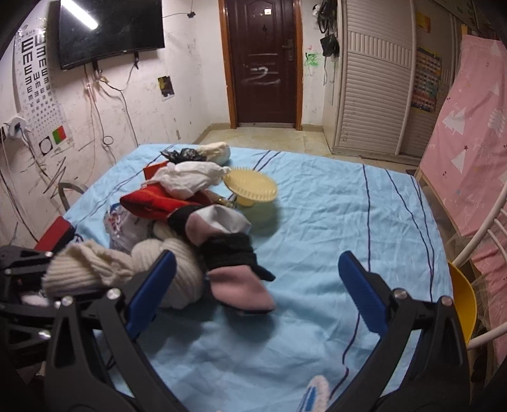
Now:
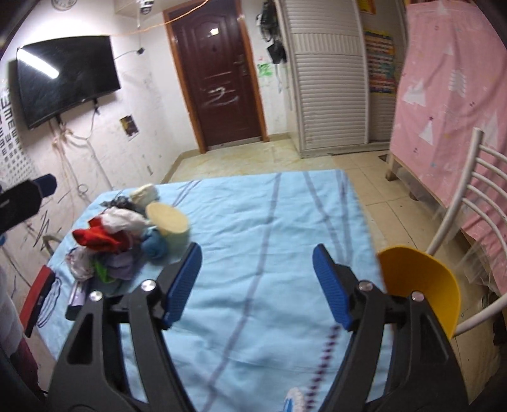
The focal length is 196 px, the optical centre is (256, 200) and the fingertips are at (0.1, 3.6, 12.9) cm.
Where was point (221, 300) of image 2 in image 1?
[338, 285]
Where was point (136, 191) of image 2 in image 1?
[208, 147]
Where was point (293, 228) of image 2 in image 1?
[391, 221]
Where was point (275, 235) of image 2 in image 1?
[375, 224]
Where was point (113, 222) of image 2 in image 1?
[189, 178]
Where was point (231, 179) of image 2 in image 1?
[316, 158]
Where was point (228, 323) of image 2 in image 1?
[349, 310]
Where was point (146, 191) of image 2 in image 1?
[223, 149]
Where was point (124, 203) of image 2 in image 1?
[194, 157]
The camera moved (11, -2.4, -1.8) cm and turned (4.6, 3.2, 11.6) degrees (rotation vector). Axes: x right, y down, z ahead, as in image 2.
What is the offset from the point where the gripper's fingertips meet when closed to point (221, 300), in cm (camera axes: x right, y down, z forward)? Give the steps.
In image 1: (338, 285)
Lens distortion: too large to triangulate
Depth ≈ 16.3 cm
Right of the camera ≈ -3.3 cm
Down from the camera ≈ 9.4 cm
From the fingertips = (right, down, depth) − fingertips = (-3.3, 9.4, 16.3) − (0.1, 3.6, 12.9) = (-3.4, 5.8, 3.4) cm
If I closed now, would that point be between the fingertips? no
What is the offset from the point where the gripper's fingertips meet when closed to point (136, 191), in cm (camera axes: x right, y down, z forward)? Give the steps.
In image 1: (208, 147)
Lens distortion: too large to triangulate
Depth ≈ 28.9 cm
Right of the camera ≈ -20.5 cm
Down from the camera ≈ -1.4 cm
From the fingertips = (right, down, depth) − fingertips = (-20.5, -1.4, 28.9) − (0.1, 3.6, 12.9) = (-20.6, -5.0, 16.0) cm
If I closed now, would that point be between the fingertips? no
